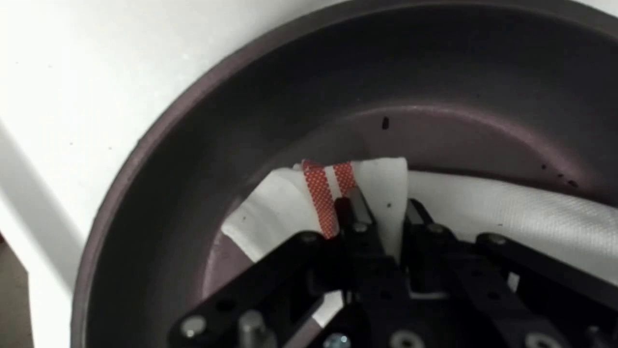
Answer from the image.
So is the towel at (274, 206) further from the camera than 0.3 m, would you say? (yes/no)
No.

